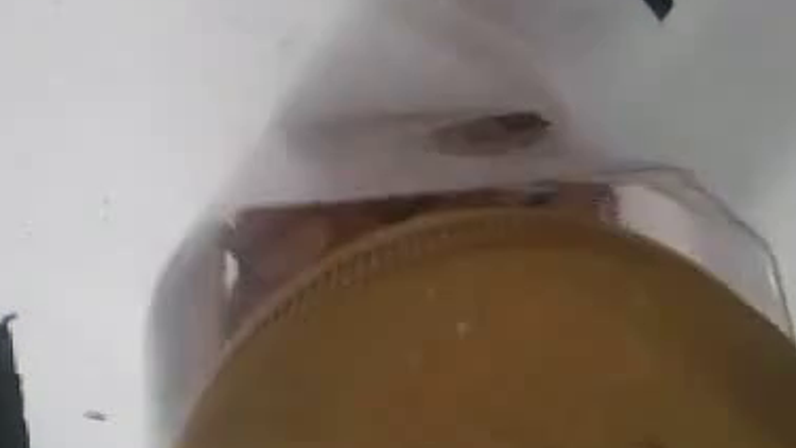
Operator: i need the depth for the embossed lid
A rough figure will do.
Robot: 12 cm
